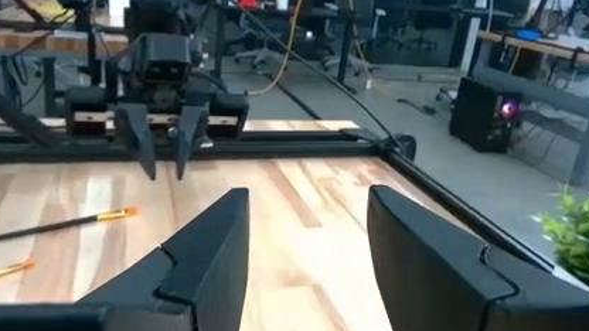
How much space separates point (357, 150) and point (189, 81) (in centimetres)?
36.7

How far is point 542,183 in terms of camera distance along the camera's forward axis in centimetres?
303.5

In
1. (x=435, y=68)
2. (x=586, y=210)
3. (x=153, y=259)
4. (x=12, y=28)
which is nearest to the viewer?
(x=153, y=259)

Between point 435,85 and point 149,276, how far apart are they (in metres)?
5.506

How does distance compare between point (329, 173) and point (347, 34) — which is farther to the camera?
point (347, 34)

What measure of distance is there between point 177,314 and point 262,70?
16.158 ft

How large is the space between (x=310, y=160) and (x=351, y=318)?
1.152ft

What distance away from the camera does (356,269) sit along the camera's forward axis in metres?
0.479

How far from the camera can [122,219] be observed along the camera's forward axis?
0.504 meters

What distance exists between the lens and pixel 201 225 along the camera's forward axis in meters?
0.083

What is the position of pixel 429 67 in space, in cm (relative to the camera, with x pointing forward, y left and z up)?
(537.0, -157.3, 115.2)

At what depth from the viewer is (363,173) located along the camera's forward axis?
707 mm

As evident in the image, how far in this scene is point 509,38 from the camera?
337.3 centimetres

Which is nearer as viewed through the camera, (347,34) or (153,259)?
(153,259)

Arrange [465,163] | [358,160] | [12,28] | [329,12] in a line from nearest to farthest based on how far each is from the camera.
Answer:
[358,160] → [12,28] → [465,163] → [329,12]

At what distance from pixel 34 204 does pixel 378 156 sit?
0.515 meters

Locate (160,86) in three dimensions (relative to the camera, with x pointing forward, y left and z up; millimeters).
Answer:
(471, 140, 82)

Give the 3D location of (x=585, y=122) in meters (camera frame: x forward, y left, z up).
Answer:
(3.312, -2.060, 0.309)

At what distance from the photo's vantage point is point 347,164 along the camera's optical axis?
73.6 centimetres

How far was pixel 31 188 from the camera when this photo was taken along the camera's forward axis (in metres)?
0.539

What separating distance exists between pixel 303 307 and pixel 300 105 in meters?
3.214

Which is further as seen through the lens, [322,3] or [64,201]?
[322,3]

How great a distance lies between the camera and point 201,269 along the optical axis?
68mm
